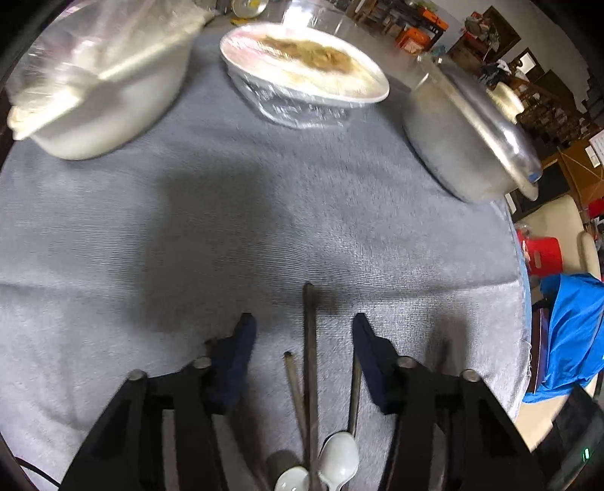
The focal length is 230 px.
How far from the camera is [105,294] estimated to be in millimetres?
108

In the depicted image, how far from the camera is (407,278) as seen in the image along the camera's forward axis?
17.7 cm

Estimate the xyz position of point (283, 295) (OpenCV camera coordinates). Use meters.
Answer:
(-0.011, 0.023, 0.144)

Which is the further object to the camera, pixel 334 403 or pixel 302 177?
pixel 302 177

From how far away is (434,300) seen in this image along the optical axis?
0.596ft

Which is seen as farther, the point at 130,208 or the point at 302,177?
the point at 302,177

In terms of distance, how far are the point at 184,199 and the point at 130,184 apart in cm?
4.9

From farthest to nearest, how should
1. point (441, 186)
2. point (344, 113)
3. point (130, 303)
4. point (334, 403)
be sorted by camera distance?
point (441, 186) > point (344, 113) > point (334, 403) > point (130, 303)

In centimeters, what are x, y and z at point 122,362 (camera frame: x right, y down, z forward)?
(-11.2, 6.5, 10.2)

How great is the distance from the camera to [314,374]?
13.7cm

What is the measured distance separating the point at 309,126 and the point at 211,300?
167 millimetres

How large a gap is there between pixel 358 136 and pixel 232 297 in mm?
188

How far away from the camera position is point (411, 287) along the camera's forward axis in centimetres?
17.6

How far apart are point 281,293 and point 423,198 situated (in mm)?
175

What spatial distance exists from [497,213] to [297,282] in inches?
14.29

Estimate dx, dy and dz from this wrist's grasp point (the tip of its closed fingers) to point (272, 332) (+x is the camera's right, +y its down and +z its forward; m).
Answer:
(-0.018, 0.010, 0.006)

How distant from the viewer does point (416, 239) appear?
192 millimetres

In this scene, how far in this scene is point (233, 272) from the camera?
0.139m

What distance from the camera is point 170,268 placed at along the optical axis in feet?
0.416

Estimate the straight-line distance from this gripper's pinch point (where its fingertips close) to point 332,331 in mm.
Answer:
30

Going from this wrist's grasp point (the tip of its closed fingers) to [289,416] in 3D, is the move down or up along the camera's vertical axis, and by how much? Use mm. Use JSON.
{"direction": "down", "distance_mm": 67}

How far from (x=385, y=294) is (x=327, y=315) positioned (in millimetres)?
51

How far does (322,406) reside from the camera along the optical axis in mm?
132

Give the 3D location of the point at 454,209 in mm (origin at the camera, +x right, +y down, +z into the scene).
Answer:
(180, -58, 226)

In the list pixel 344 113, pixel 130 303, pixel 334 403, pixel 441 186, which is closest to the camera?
pixel 130 303

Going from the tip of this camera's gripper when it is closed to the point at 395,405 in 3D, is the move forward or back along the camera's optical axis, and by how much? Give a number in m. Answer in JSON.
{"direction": "back", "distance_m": 0.068}
